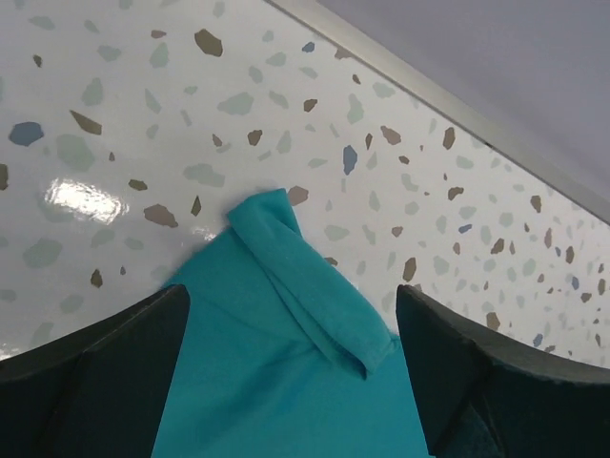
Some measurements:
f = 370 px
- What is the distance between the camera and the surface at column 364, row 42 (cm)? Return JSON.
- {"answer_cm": 29}
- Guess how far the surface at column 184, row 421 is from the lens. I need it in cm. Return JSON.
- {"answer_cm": 23}
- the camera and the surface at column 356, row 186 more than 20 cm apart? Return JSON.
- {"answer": true}
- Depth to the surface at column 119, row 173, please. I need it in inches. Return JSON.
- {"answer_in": 9}
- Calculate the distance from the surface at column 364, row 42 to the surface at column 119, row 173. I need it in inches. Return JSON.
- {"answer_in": 8}
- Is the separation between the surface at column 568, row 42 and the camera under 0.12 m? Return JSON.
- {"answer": false}
